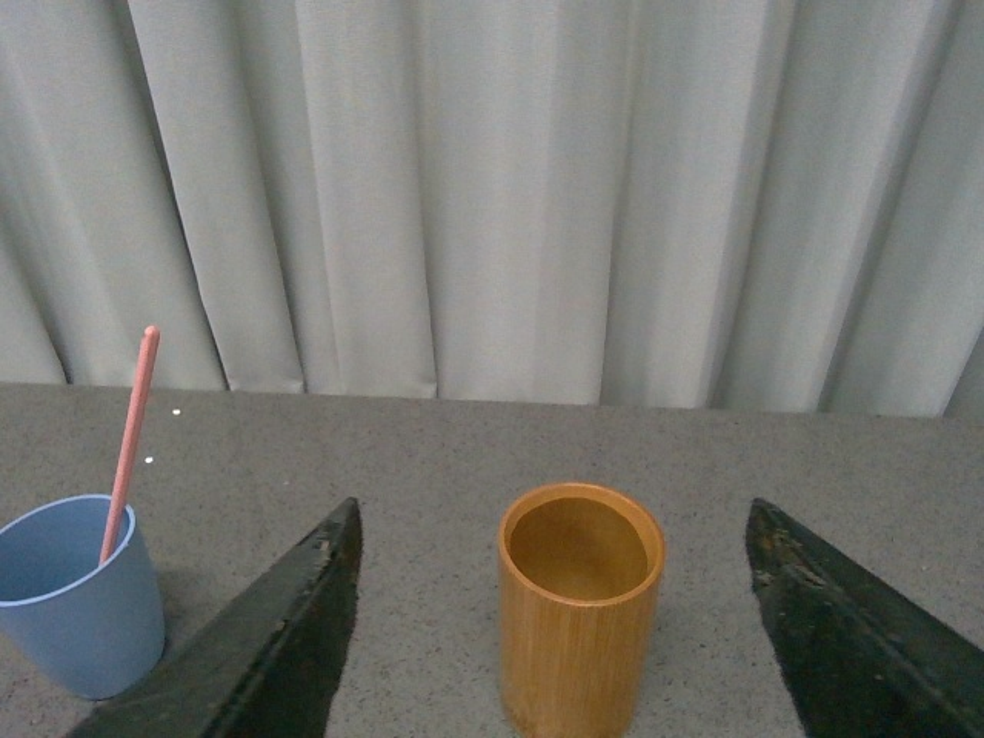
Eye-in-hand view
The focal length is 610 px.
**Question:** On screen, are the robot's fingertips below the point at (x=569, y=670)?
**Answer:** no

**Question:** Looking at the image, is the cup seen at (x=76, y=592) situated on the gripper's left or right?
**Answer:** left

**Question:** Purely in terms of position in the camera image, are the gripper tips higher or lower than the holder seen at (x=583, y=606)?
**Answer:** higher

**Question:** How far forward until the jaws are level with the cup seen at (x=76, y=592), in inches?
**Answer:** 5.5 inches

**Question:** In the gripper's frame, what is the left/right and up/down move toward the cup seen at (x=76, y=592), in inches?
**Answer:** 8.9 inches to the left / 7.3 inches down

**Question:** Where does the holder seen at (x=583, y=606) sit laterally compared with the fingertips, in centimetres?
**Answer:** 3.5 centimetres to the right

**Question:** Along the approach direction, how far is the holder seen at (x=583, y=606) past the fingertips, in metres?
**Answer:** 0.120 metres

